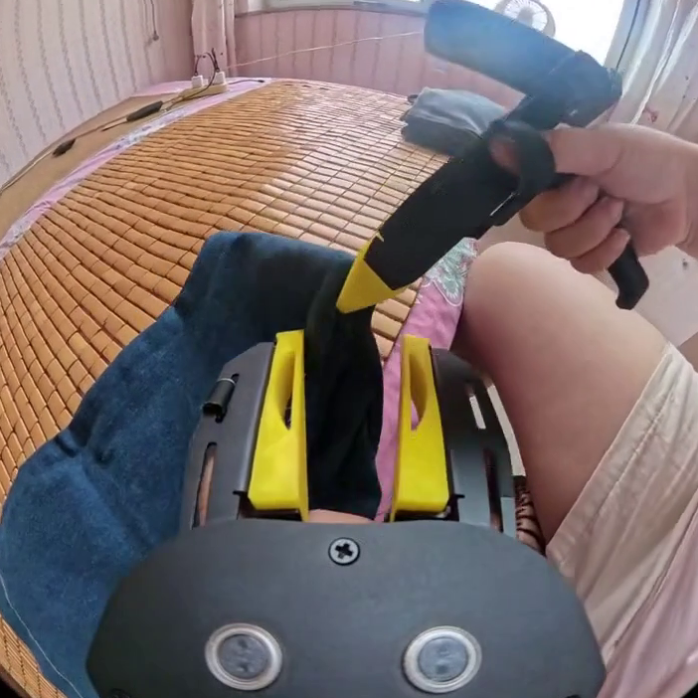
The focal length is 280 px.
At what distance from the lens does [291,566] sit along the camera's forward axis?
1.78 inches

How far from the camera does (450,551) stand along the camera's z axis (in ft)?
0.154

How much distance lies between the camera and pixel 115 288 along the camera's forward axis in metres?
0.289

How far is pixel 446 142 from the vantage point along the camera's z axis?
1.632 feet

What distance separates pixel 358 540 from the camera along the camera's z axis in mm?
50

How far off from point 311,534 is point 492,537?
0.039m

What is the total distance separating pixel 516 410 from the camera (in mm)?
238

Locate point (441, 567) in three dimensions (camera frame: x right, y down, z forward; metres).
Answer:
(0.018, 0.044, 0.044)

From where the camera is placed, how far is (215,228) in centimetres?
34.2

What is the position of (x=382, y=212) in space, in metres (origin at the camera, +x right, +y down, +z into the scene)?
(0.048, -0.198, 0.376)

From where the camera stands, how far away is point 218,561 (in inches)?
1.75

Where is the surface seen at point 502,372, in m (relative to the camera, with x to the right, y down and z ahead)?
(0.157, 0.026, 0.263)

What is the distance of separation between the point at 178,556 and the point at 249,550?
16mm

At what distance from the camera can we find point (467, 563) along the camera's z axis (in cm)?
4.4
